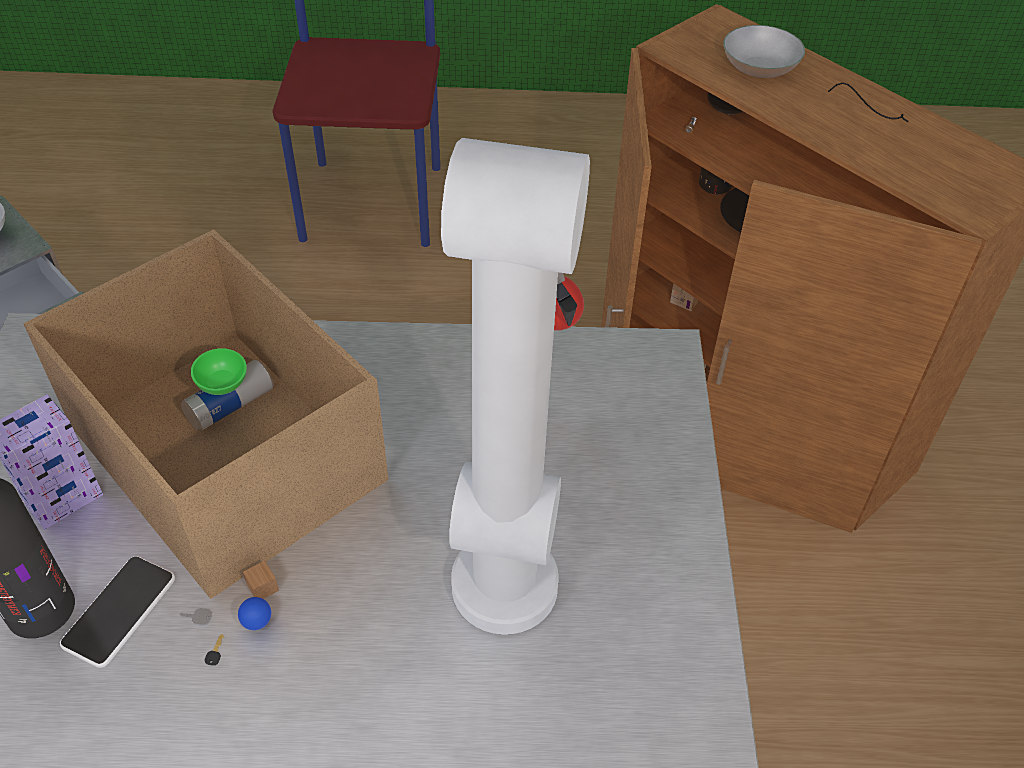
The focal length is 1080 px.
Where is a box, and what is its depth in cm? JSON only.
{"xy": [46, 461], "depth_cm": 144.0}
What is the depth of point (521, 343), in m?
1.066
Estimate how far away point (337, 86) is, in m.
3.081
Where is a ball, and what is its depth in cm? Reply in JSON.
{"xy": [254, 613], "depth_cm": 138.5}
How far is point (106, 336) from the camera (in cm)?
157.4
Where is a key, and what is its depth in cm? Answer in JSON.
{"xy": [199, 616], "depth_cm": 142.2}
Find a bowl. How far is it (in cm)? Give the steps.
Location: (219, 371)
Edges: (191, 371), (245, 371)
Apparent span = 245 - 191 = 54 px
Physical span: about 7.8 cm
Distance = focal length * physical span / apparent span = 1080 * 7.8 / 54 = 156.0 cm
